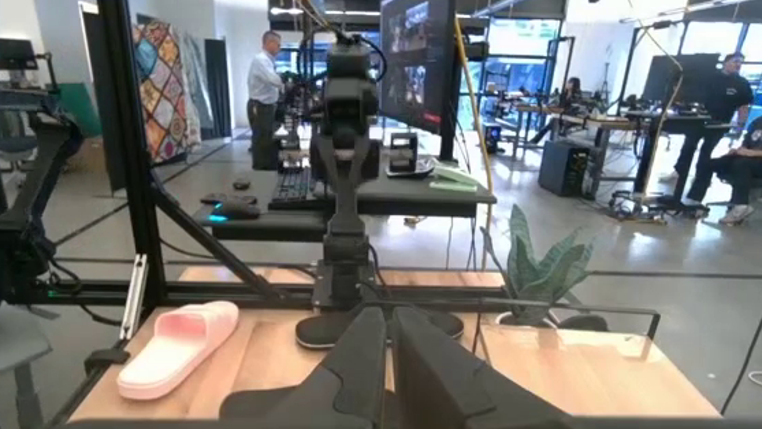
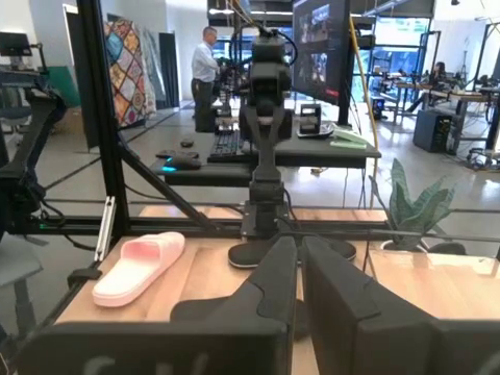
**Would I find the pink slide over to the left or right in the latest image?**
Left.

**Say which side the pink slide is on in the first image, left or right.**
Left.

